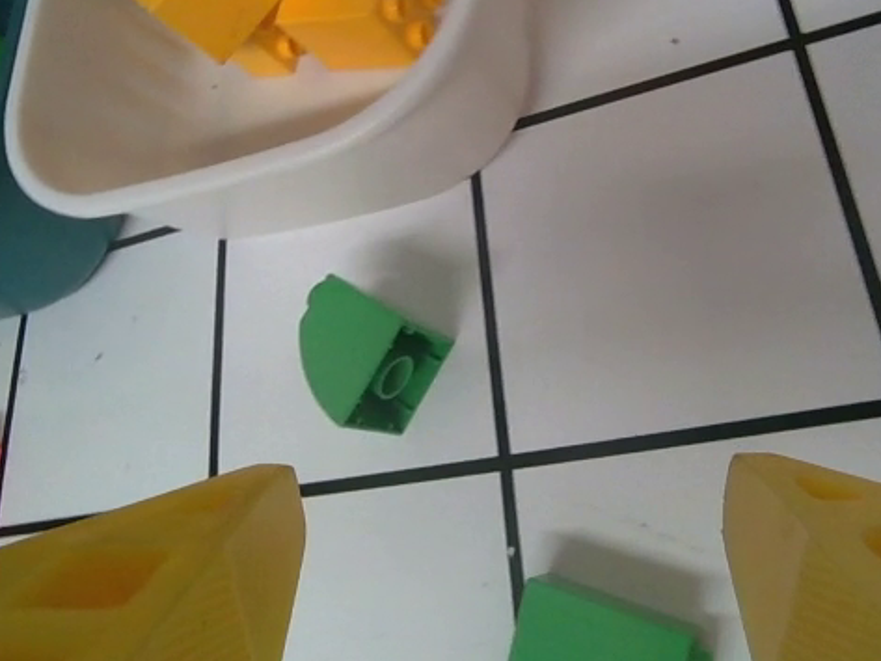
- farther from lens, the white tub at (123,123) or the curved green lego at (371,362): The white tub.
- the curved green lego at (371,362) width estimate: 1.6 in.
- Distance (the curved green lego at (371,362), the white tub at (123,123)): 5.6 in.
